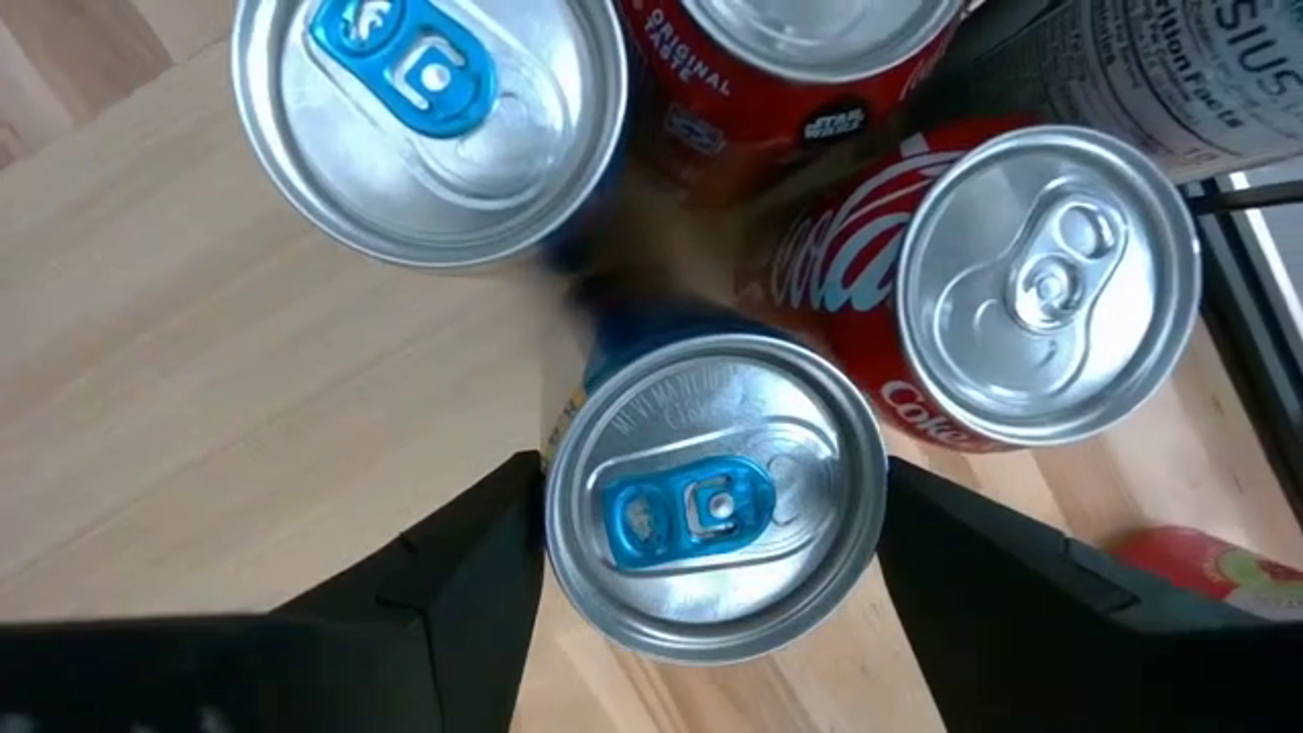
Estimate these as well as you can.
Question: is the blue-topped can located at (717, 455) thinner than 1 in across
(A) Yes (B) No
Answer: B

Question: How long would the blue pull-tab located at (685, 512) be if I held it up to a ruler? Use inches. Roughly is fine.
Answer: 1 in.

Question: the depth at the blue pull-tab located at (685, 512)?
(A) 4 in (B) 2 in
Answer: A

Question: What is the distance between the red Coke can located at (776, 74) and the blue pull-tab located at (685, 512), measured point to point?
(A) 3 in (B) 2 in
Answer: A

